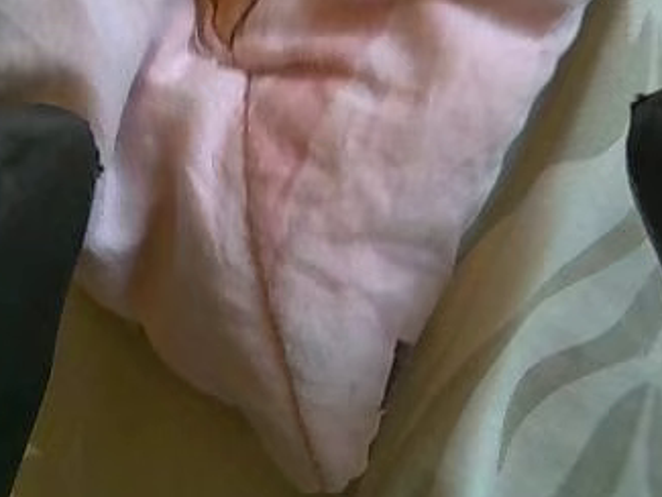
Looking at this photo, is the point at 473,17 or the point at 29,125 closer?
the point at 29,125

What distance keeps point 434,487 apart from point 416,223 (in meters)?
0.04

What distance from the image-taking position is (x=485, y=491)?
12.5 centimetres

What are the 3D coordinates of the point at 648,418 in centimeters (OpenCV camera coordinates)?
(4.9, 2.6, 12.6)

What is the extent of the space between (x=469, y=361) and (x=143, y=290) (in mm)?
49

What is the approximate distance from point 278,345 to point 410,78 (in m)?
0.04

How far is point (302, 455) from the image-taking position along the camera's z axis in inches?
4.51

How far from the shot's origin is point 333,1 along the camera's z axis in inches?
4.43

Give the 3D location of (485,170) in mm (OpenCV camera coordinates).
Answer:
(21, -11, 112)

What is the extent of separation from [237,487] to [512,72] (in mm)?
77

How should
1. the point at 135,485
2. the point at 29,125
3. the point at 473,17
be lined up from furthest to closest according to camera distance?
the point at 135,485 > the point at 473,17 > the point at 29,125

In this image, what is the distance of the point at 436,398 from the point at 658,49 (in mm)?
66

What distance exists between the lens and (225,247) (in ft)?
0.35

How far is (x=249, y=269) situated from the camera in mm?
106

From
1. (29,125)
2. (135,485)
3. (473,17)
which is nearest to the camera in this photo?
(29,125)

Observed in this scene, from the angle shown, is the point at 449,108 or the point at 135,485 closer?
the point at 449,108

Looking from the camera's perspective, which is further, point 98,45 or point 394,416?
point 394,416

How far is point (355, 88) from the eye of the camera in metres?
0.11

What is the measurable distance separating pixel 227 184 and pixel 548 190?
0.05m

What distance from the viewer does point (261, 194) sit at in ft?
0.35

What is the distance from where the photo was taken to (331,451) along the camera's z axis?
112 millimetres

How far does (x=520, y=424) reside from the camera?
0.407 ft

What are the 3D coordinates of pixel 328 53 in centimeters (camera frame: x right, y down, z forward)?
(-0.1, -2.7, 11.2)
